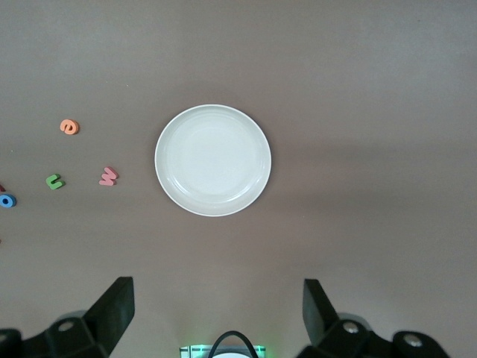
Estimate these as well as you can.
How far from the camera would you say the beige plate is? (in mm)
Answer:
The camera is separated from the beige plate by 515mm.
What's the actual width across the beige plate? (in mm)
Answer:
The estimated width of the beige plate is 199mm.
